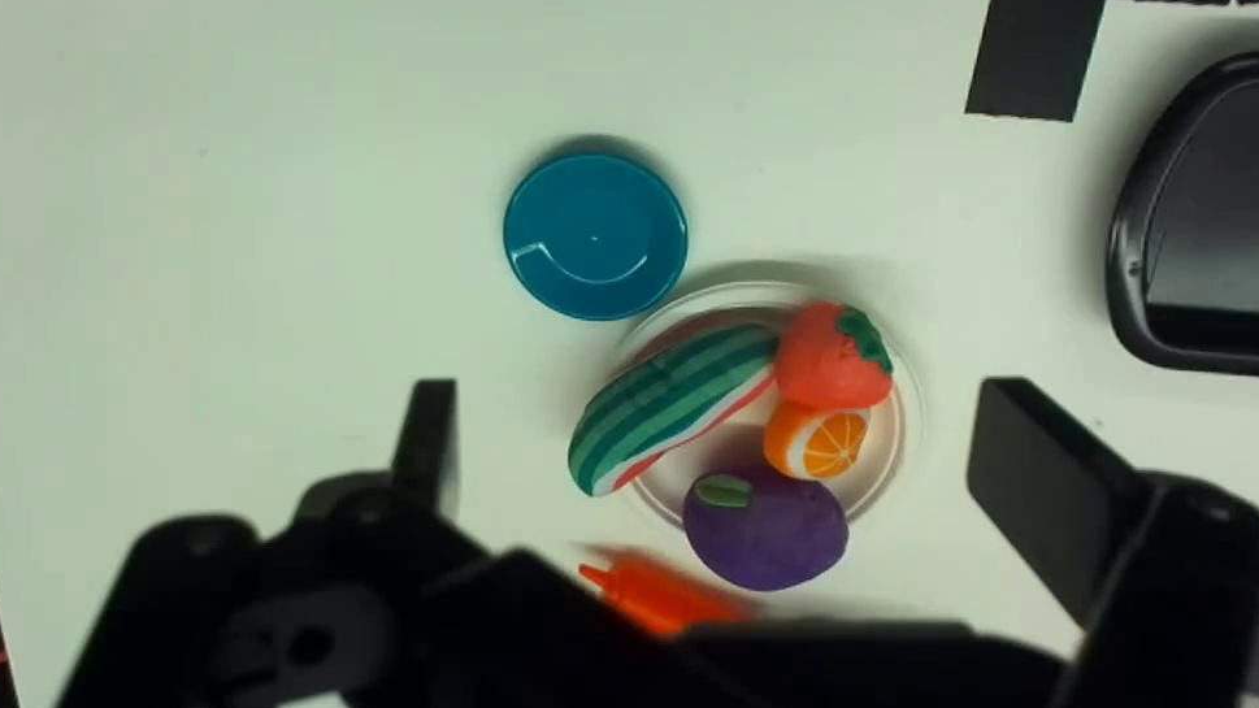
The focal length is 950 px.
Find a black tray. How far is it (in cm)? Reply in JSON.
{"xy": [1249, 211], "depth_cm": 46.0}
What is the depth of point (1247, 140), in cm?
44.6
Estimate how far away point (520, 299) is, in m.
0.548
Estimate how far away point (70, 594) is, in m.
0.697
